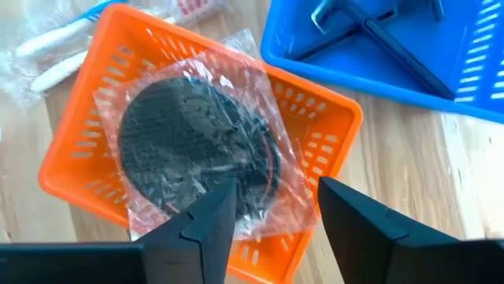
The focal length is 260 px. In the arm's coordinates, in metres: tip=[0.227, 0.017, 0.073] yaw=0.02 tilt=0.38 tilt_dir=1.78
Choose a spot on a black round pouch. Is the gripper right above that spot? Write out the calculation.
Black round pouch: at (193, 154)
Going straight down, the gripper lands at: (280, 176)
Error right in the image ≈ -0.049 m
Error up in the image ≈ 0.012 m
Image right, in the arm's axes = (cos(yaw), sin(yaw)) = (cos(0.02), sin(0.02)) = (1.000, 0.020)
Image up, in the arm's axes = (-sin(yaw), cos(yaw)) = (-0.020, 1.000)
Move = error right × image right + error up × image up = -0.049 × (1.000, 0.020) + 0.012 × (-0.020, 1.000) = (-0.049, 0.011) m
New position = tip + move = (0.227, 0.017) + (-0.049, 0.011) = (0.178, 0.028) m
Distance to move = √((-0.049)² + 0.011²) = 0.050 m
Lined up (within 0.02 m)? 0.050 ≥ 0.02, so no
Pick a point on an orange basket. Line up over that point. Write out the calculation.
Orange basket: at (79, 170)
Going straight down, the gripper lands at: (280, 176)
Error right in the image ≈ -0.125 m
Error up in the image ≈ 0.002 m
Image right, in the arm's axes = (cos(yaw), sin(yaw)) = (cos(0.02), sin(0.02)) = (1.000, 0.020)
Image up, in the arm's axes = (-sin(yaw), cos(yaw)) = (-0.020, 1.000)
Move = error right × image right + error up × image up = -0.125 × (1.000, 0.020) + 0.002 × (-0.020, 1.000) = (-0.125, -0.001) m
New position = tip + move = (0.227, 0.017) + (-0.125, -0.001) = (0.102, 0.016) m
Distance to move = √((-0.125)² + (-0.001)²) = 0.125 m
Already lined up (within 0.02 m)? 0.125 ≥ 0.02, so no
